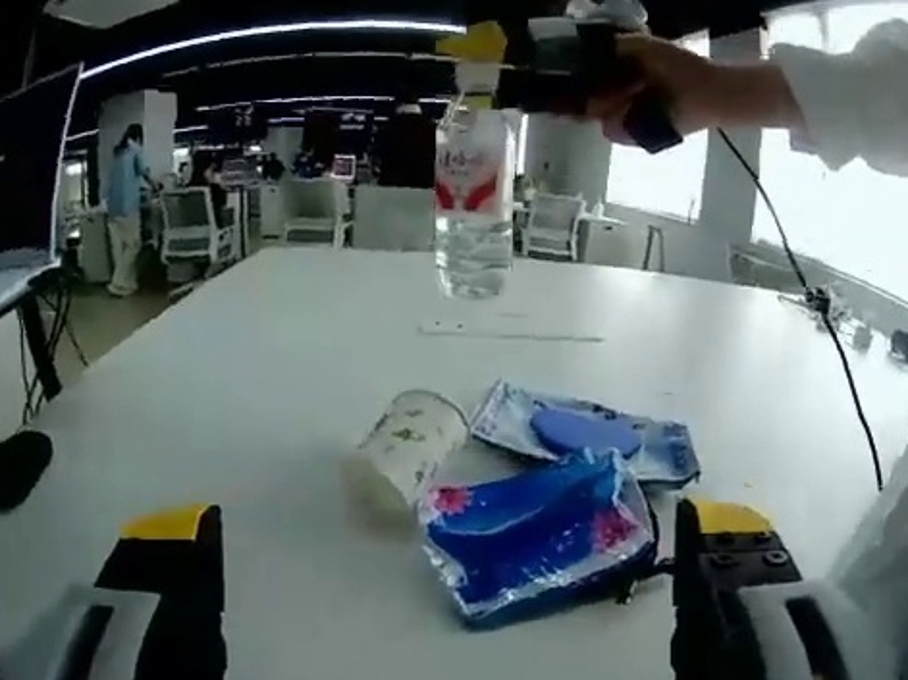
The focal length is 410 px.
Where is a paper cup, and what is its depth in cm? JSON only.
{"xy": [421, 430], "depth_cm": 27.1}
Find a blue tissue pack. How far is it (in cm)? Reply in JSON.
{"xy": [523, 546], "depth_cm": 22.2}
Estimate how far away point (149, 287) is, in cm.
302.1
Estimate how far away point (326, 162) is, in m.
3.069
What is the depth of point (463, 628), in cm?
18.6
